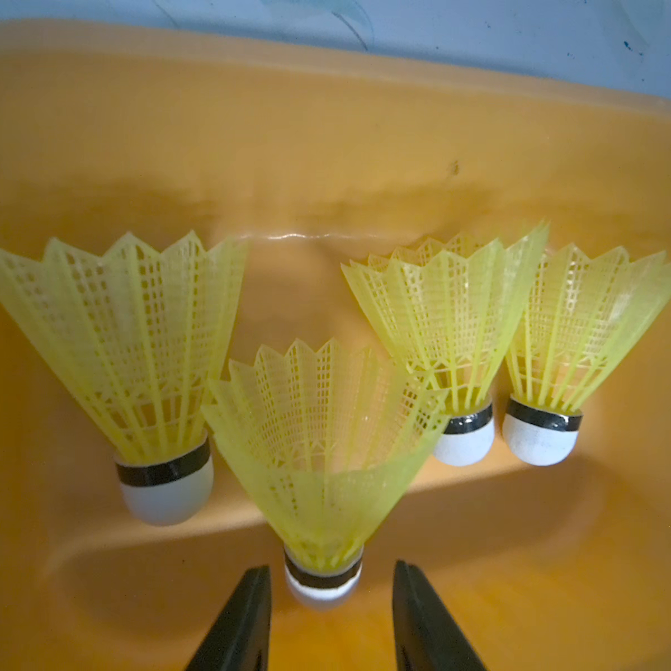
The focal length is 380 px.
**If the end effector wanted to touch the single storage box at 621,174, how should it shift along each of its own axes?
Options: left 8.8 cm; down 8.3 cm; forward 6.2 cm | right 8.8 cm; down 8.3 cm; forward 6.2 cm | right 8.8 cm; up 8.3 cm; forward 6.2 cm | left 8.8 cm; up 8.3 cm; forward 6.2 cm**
right 8.8 cm; up 8.3 cm; forward 6.2 cm

